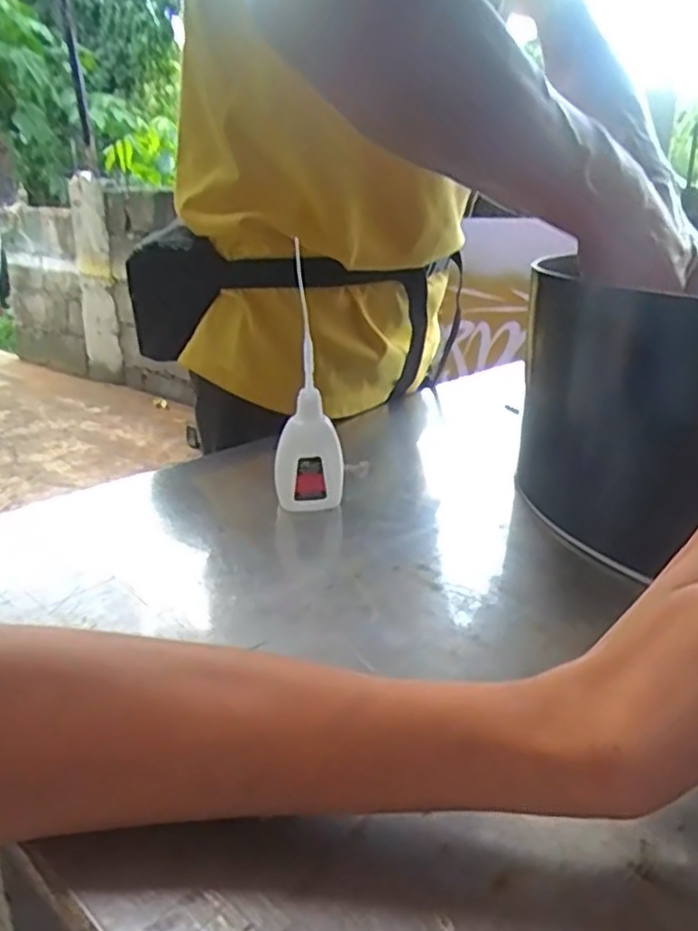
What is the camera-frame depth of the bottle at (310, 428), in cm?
45.0
